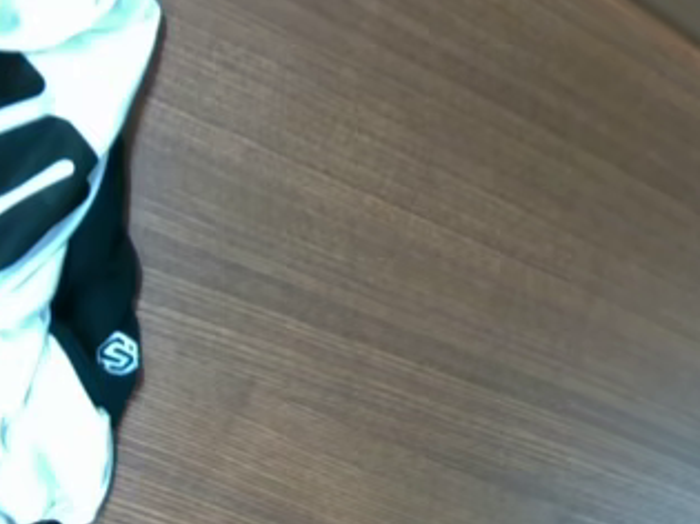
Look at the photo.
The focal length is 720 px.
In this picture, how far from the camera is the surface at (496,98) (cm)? 37.1 cm
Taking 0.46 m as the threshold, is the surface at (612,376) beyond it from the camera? no
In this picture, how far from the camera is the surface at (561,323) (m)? 0.359 m
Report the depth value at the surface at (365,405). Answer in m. 0.327 m
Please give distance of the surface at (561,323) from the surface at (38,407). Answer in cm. 23.8 cm
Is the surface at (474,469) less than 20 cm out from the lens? no
